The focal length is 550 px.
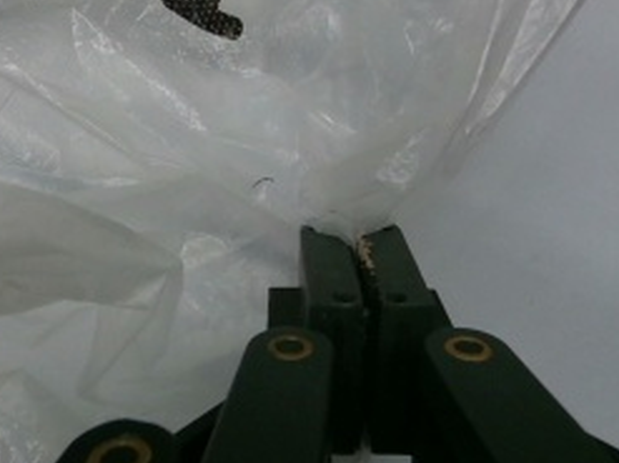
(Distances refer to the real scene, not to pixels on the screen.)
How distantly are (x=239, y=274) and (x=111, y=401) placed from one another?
0.111ft

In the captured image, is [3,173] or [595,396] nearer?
[3,173]

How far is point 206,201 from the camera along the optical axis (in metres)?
0.113

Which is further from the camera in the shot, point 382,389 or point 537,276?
point 537,276

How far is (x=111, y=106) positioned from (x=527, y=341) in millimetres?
119

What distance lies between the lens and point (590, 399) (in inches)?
5.73

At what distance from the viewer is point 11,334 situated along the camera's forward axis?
10.4 centimetres

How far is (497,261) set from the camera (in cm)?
15.0

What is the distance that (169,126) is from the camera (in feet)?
0.390

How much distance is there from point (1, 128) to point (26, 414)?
5.8 centimetres

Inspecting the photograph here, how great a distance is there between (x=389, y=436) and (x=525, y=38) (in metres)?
0.104

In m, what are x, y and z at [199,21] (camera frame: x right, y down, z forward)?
(-0.025, -0.047, 0.120)

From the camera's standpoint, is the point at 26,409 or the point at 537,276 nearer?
the point at 26,409

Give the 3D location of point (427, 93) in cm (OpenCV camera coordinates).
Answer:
(2.6, -3.1, 12.3)

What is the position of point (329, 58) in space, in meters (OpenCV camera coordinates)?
(0.005, -0.040, 0.123)

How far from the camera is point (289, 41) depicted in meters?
0.123

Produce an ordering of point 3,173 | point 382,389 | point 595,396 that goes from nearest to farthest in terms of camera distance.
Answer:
1. point 382,389
2. point 3,173
3. point 595,396

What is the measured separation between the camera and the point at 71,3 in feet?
0.389

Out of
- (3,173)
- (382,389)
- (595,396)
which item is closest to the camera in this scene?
(382,389)

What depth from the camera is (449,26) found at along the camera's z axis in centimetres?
12.7

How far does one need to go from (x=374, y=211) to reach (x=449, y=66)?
1.62 inches

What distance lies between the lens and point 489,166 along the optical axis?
0.498 ft

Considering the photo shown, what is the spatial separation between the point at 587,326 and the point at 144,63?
0.432ft
